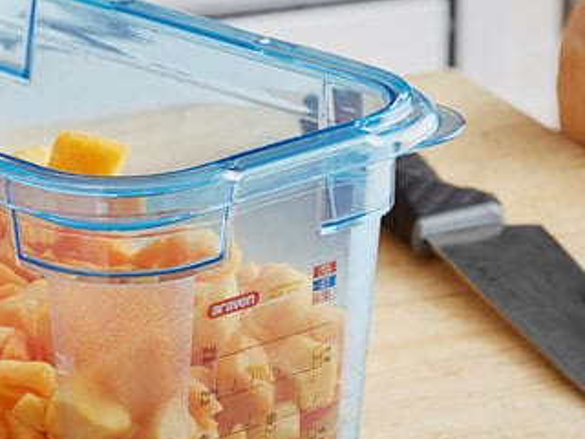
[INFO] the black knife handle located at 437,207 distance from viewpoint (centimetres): 130.6
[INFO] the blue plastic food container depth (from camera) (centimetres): 104.0
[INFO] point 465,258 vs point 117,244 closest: point 117,244
